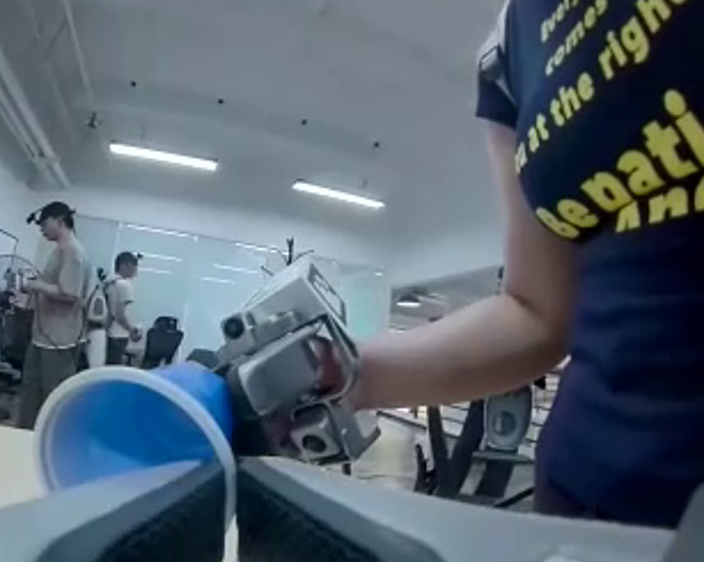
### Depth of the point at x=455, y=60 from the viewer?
3246 millimetres

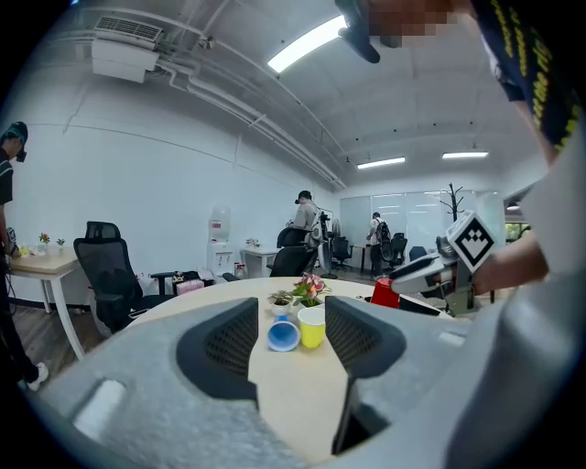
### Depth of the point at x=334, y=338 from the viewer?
80 millimetres

